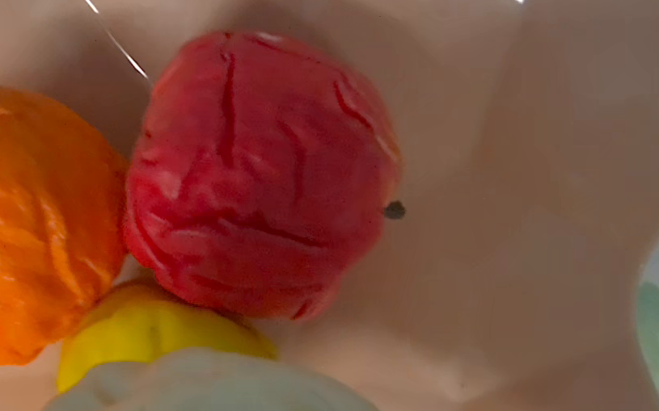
Tell me which of the surface at <555, 354> and the surface at <33, 145> is more distant from the lens. Answer: the surface at <555, 354>
Estimate the distance that separates the surface at <555, 354> and the surface at <269, 144>. I need it in metres. Answer: 0.099m
0.4m — is the surface at <515, 207> closer than that to the camera? Return a boolean. Answer: true
how far is the surface at <606, 12> from the surface at <515, 207> in real life
I need it in metres. Answer: 0.049m
How much distance separates the camera from the surface at <137, 210>, in metres? Answer: 0.118m
Distance between the surface at <33, 145> and the surface at <556, 294> please
I need it in metres. Answer: 0.138m
Tell me which of the surface at <269, 144> and the surface at <606, 12> is more distant from the lens. Answer: the surface at <606, 12>
Depth of the surface at <556, 294> from the viewer, in metres? Answer: 0.158m
